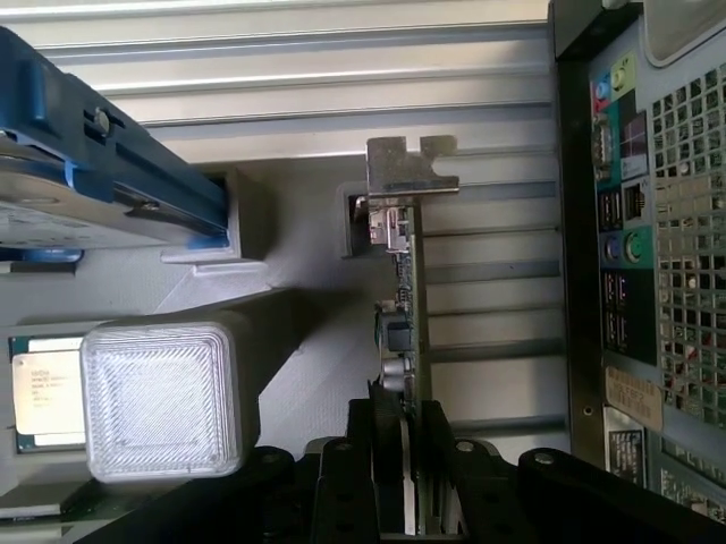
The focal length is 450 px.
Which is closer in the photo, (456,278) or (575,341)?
(575,341)

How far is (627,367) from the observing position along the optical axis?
18.5 cm

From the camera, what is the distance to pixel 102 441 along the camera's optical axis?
0.080m

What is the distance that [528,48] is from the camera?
221mm

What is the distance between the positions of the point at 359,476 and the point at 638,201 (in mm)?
151

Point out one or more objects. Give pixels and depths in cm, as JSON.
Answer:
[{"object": "gpu", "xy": [405, 297], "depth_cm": 15.3}]

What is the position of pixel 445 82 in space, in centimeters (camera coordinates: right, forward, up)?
(4.1, 22.2, 9.7)

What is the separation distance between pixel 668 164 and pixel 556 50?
0.265ft

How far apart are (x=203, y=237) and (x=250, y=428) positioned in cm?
11.5

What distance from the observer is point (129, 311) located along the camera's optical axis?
217mm

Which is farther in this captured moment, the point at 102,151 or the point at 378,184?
the point at 378,184

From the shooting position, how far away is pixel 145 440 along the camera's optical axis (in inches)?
3.16

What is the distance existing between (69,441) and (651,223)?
26.4 cm

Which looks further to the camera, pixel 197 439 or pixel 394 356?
pixel 394 356

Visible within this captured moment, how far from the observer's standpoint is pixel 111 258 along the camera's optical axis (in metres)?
0.215

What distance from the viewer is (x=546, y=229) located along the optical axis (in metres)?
0.223

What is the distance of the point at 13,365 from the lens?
0.202 meters

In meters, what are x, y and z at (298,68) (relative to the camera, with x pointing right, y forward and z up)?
(-0.032, 0.222, 0.104)
